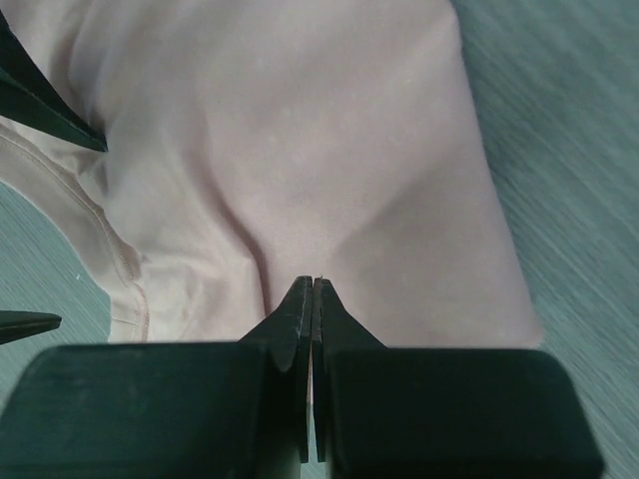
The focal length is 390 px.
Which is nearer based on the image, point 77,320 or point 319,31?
point 319,31

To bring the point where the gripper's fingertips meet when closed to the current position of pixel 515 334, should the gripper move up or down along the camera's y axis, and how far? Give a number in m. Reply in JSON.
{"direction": "down", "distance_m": 0.022}

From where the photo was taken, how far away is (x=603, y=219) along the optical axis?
16.4cm

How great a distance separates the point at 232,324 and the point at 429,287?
101mm

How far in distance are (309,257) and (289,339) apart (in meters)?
0.097

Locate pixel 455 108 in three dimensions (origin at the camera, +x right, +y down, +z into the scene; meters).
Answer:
(0.053, -0.051, 0.153)

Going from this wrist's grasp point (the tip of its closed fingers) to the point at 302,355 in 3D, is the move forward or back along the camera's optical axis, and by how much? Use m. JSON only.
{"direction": "back", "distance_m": 0.073}

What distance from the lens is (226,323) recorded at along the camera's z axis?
0.660 ft

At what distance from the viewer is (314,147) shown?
0.545 feet

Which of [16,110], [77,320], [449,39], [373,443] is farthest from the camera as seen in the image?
[77,320]

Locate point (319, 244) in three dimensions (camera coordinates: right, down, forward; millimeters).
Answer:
(-1, 3, 178)

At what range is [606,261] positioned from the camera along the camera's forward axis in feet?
0.546

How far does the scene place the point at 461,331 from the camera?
16.8 cm

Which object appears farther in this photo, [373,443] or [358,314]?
[358,314]

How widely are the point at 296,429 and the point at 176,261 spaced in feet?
0.513

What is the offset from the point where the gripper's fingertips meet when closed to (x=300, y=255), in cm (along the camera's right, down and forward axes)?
(-0.7, -1.0, 3.2)

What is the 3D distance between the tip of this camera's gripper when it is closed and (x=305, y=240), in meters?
0.034

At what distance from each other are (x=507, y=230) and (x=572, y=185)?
0.112 feet

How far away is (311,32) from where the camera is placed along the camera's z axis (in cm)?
15.5

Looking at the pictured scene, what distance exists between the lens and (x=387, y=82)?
0.505 ft

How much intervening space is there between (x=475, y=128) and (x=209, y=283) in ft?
0.468

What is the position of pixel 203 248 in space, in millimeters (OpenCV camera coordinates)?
(-58, 5, 193)

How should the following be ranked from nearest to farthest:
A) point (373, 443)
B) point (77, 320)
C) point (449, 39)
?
point (373, 443)
point (449, 39)
point (77, 320)

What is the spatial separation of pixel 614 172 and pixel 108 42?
0.234 meters

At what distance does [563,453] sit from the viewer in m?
0.030

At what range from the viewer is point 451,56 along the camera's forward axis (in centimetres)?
14.8
